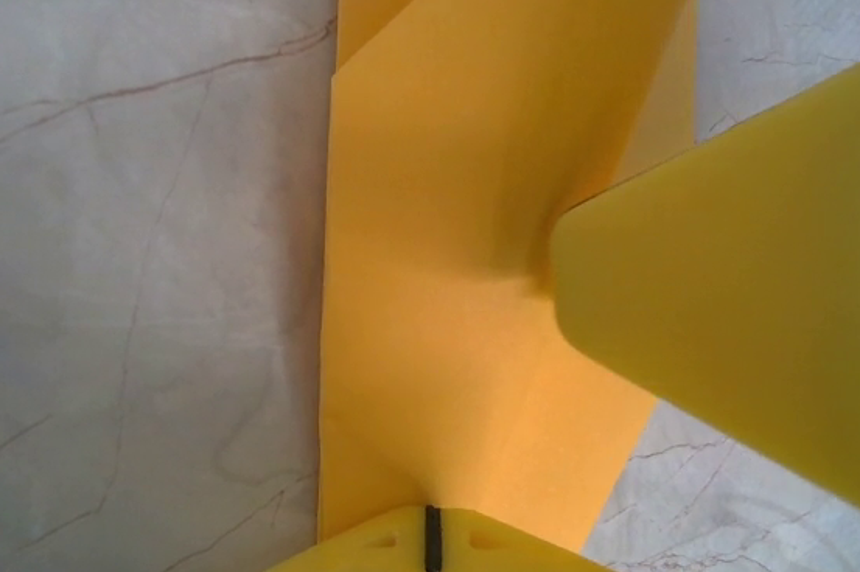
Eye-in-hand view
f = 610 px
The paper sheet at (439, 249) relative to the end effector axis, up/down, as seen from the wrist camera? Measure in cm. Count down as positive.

-4.1

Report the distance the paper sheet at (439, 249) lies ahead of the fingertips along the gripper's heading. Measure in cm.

1.7

